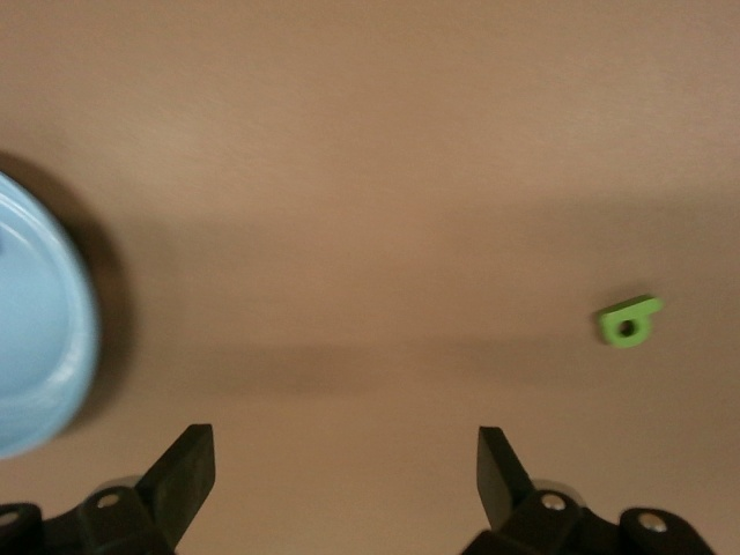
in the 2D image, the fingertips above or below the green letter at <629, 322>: below
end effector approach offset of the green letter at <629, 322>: 0.098 meters
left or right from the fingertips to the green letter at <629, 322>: right
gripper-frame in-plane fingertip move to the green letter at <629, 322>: right 0.159 meters, up 0.031 meters
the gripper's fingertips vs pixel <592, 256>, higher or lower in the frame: lower
